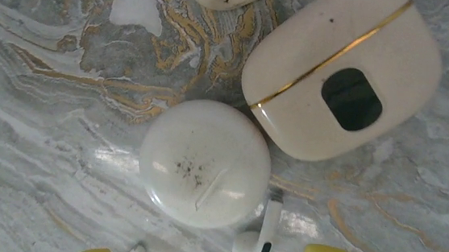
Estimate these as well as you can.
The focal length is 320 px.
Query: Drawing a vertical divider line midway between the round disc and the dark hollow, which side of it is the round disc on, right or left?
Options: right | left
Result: left
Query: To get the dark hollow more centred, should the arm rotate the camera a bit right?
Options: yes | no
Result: yes
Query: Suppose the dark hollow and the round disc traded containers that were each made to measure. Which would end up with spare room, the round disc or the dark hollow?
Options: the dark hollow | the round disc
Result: the dark hollow
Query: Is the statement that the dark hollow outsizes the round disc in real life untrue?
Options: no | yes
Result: yes
